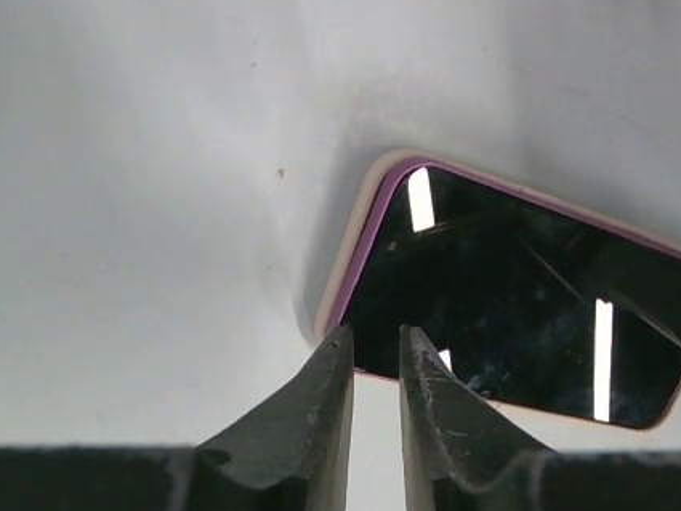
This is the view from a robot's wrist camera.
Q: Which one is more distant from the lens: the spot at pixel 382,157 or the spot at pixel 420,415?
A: The spot at pixel 382,157
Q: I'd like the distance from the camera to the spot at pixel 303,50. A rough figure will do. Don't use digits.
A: One hundred eighty-five millimetres
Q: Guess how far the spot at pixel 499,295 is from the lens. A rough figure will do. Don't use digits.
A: Two hundred eight millimetres
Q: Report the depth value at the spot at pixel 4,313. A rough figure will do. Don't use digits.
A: One hundred eighty-five millimetres
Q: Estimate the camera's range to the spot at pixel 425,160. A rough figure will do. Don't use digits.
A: One hundred ninety-seven millimetres
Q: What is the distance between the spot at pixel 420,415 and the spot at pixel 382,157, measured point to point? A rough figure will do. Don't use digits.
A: One hundred twenty-one millimetres
